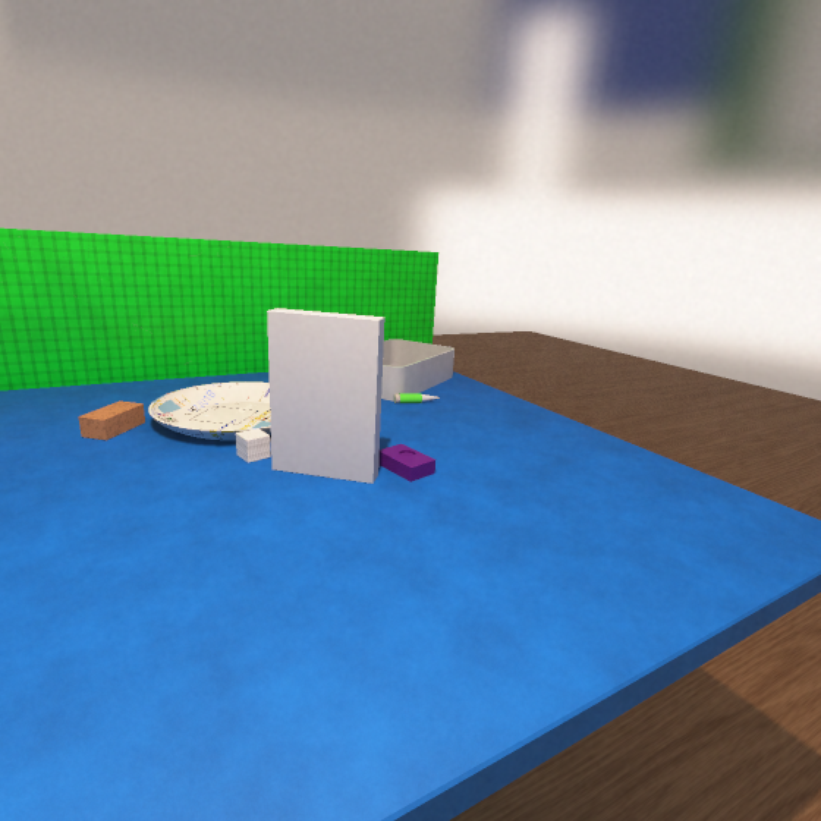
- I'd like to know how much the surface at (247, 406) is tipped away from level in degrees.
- 2 degrees
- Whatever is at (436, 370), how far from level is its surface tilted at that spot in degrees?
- 90 degrees
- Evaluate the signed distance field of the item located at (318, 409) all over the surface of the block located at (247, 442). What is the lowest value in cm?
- 2 centimeters
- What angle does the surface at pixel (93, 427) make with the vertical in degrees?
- 1 degree
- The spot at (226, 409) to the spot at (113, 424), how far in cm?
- 17 centimeters
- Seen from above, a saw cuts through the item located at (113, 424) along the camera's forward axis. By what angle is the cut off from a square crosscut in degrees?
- 79 degrees
